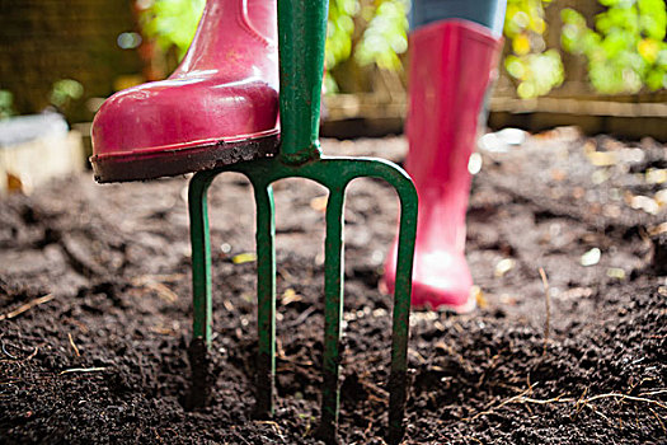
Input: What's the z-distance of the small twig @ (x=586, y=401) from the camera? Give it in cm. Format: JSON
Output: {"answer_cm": 67.9}
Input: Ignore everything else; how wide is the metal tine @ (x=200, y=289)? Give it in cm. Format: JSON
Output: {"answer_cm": 1.6}
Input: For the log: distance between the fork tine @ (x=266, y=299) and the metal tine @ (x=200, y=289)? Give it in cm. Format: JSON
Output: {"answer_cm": 6.3}
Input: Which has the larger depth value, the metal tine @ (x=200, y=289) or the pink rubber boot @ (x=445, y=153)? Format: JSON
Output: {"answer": "pink rubber boot"}
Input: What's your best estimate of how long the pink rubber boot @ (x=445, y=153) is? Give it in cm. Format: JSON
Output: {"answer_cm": 32.2}
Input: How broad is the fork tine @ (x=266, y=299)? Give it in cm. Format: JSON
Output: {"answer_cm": 1.3}
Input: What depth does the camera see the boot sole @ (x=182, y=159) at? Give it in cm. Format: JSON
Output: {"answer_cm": 64.2}
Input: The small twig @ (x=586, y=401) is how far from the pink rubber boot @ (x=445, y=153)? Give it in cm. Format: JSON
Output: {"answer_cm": 35.0}
